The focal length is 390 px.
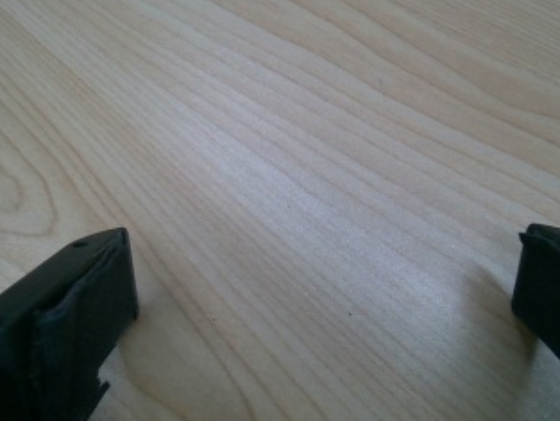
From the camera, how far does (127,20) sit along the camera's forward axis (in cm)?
14.5

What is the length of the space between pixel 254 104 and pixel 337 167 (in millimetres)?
35

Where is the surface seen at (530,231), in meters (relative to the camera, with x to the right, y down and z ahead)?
(0.051, 0.004, 0.078)

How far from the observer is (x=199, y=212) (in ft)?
0.358

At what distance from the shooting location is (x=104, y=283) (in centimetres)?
7.1

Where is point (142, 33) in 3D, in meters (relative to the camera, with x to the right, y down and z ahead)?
(-0.050, -0.064, 0.142)

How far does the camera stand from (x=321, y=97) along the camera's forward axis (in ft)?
0.414

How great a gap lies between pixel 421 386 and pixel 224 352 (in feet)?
0.151

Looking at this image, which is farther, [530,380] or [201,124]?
[201,124]

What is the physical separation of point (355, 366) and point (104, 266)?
0.193 ft

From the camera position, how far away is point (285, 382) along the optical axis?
0.089 meters

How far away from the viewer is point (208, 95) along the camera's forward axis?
0.128 metres

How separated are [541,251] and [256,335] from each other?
6.4 centimetres

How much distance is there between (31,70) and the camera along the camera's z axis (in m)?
0.135

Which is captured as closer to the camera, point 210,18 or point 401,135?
point 401,135

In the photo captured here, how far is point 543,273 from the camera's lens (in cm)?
7.4

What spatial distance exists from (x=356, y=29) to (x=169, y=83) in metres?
0.069

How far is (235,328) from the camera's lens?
95mm

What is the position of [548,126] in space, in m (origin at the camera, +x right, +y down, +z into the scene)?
(0.084, -0.026, 0.118)

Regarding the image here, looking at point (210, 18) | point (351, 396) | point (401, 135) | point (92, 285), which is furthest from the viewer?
point (210, 18)

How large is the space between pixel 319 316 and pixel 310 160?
0.149 feet

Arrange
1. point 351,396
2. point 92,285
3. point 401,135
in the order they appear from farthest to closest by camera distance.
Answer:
point 401,135 > point 351,396 > point 92,285
